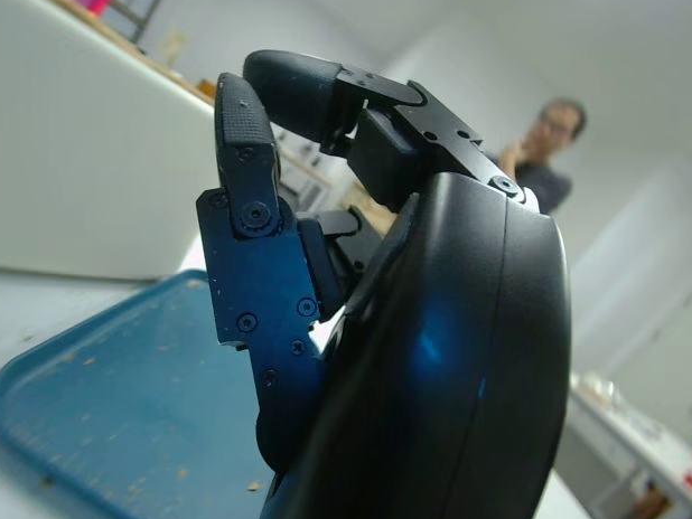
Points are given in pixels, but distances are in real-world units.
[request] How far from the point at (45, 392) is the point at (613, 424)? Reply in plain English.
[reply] Around 1677 millimeters.
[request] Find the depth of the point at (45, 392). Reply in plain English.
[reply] About 182 millimeters.
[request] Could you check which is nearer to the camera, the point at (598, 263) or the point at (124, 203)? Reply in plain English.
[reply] It's the point at (124, 203).
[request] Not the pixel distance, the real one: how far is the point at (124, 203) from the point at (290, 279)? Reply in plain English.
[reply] ~247 millimeters
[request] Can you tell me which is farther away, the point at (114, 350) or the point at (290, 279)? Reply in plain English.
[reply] The more distant is the point at (114, 350).
